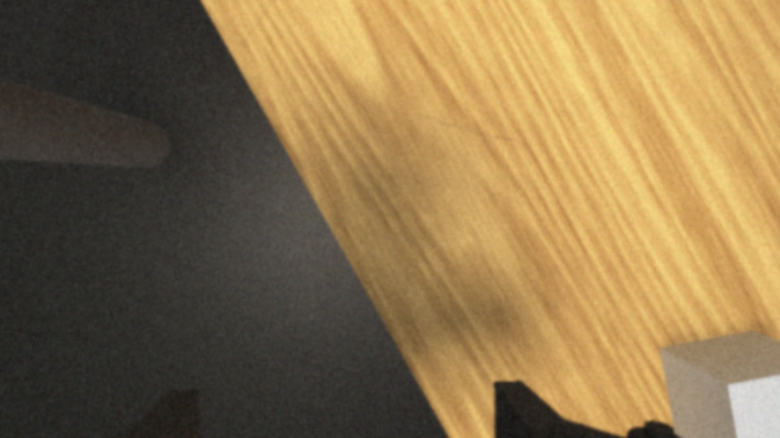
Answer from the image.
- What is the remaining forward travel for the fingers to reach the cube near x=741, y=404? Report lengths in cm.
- 4.4 cm.
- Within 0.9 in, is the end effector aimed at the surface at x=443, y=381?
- Nope.
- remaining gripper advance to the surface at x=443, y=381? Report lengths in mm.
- 82 mm.
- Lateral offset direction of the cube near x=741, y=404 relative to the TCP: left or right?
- Right.
